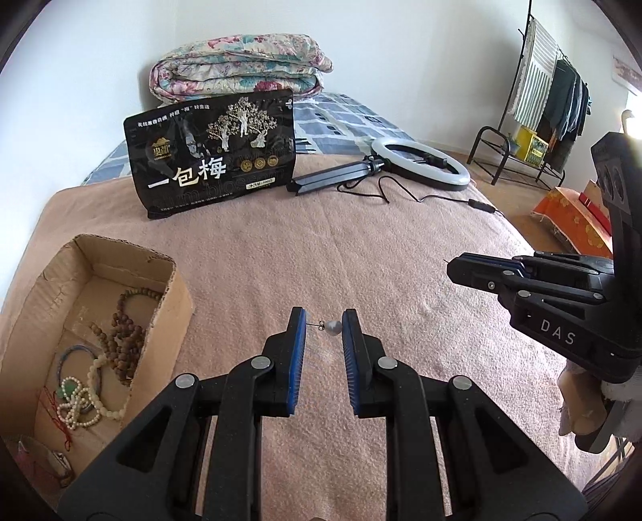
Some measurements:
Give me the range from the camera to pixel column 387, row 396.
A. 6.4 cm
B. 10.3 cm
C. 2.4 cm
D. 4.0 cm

A

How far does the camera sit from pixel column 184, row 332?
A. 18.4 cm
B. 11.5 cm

A

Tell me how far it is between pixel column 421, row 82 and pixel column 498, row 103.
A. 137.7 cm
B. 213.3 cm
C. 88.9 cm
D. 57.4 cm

C

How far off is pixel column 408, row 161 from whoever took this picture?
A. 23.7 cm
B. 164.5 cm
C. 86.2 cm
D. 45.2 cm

D

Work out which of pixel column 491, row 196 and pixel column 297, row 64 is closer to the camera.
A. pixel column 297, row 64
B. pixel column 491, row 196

A

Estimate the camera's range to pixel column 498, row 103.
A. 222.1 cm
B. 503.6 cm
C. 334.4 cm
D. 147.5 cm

D

